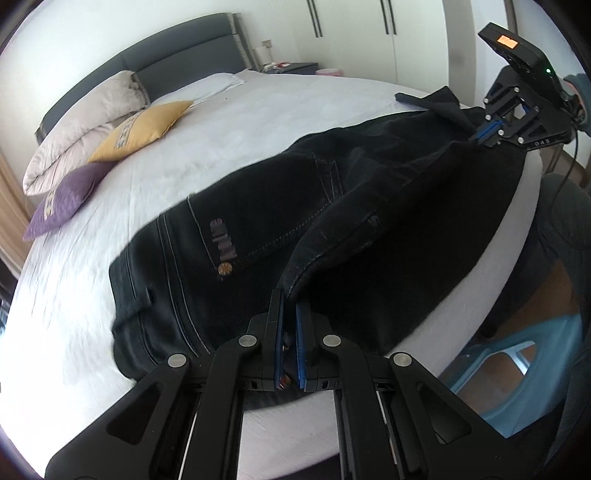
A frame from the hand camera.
In the depth comparison of the spot at (x=214, y=85) and the spot at (x=167, y=141), the closer one is the spot at (x=167, y=141).
Taking depth into account, the bed at pixel (x=240, y=118) and the spot at (x=132, y=203) are 38.0 centimeters apart.
The distance from the camera to the spot at (x=344, y=105) is 48.7 centimeters.
Measured from the camera, the bed at pixel (x=240, y=118) is 58.4 centimeters away.
The distance between the lens and the spot at (x=398, y=302) is 16.3 centimeters.
